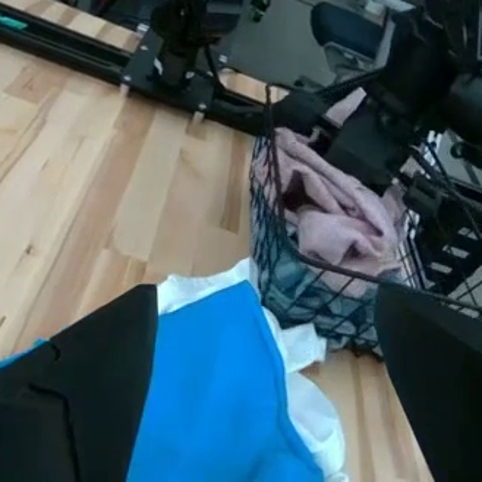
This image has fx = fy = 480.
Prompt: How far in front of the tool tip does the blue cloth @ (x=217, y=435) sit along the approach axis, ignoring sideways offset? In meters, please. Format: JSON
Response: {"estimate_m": 0.125}

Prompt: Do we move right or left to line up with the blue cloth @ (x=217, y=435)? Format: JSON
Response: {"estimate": "left"}

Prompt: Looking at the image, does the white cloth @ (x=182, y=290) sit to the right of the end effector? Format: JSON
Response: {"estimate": false}

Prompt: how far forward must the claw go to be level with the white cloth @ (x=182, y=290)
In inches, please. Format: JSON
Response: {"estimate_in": 10.1}

